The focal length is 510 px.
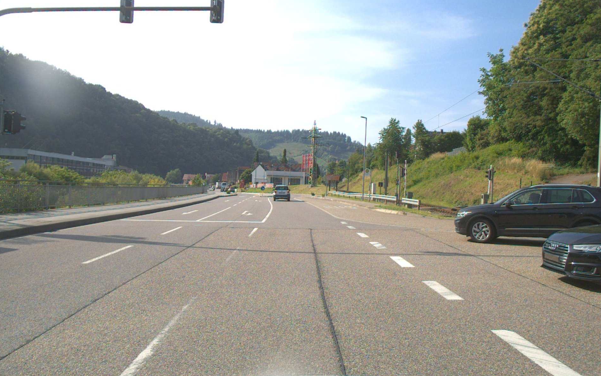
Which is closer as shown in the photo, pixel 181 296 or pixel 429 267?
pixel 181 296

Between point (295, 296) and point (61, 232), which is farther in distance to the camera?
point (61, 232)

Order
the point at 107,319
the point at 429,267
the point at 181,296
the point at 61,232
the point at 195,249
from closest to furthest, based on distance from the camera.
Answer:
the point at 107,319 → the point at 181,296 → the point at 429,267 → the point at 195,249 → the point at 61,232

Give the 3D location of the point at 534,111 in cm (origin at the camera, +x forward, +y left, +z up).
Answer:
(4532, -2071, 648)

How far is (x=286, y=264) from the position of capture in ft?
33.8

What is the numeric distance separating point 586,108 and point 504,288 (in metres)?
31.2

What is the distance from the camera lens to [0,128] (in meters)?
16.6

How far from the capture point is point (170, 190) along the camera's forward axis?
48.7m

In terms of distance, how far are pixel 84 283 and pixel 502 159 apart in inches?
1898

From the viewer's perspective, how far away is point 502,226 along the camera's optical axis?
14520 millimetres

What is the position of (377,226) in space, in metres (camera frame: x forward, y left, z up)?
(20.55, -3.10, -1.45)

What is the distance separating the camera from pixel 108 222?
67.2ft

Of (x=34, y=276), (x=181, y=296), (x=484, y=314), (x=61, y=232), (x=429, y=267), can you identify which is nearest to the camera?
(x=484, y=314)

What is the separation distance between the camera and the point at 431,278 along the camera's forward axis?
29.0ft

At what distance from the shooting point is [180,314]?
614 centimetres

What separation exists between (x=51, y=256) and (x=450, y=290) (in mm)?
7974

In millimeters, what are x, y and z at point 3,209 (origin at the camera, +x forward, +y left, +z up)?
(19135, 11020, -750)

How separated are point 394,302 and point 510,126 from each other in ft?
149

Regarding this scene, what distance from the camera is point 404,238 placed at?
51.2 feet

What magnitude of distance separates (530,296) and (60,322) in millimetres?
6271

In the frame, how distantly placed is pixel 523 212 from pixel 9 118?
1609 cm

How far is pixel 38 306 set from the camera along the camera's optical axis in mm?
6373

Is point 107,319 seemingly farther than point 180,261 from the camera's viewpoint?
No
